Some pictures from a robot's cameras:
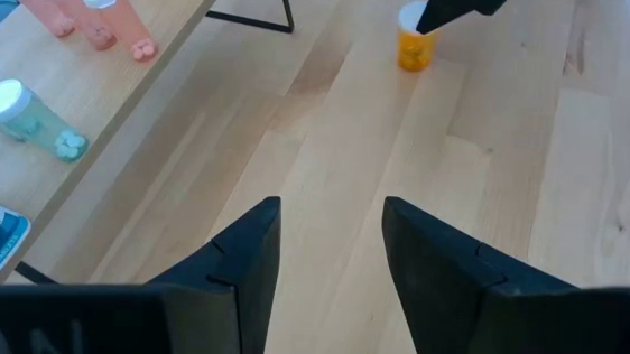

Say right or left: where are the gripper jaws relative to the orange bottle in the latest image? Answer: left
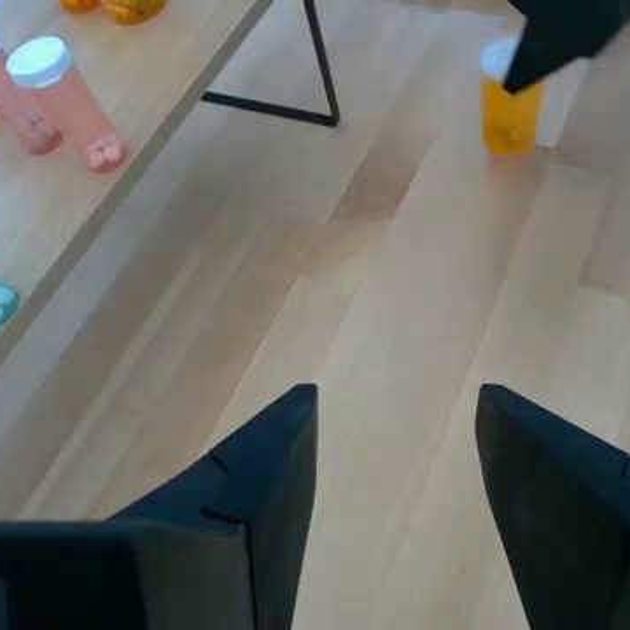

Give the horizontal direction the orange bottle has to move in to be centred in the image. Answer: left
